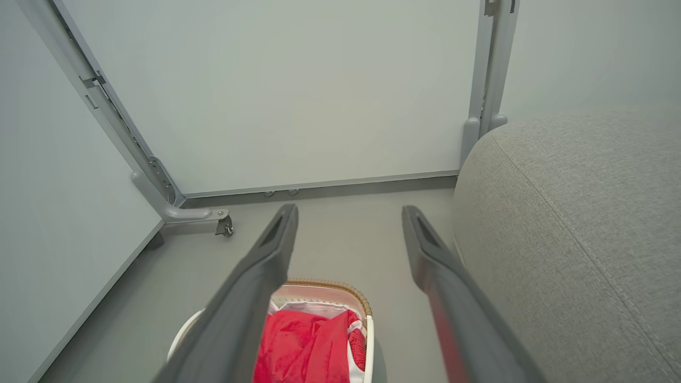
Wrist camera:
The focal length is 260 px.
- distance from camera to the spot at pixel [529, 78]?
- 60.3 cm.
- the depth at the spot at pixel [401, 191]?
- 88.0 cm.
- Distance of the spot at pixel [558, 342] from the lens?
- 22.3 cm.
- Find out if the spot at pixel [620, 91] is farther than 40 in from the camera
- No.
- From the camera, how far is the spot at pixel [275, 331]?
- 42.9 cm.
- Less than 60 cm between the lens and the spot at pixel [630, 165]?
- Yes.
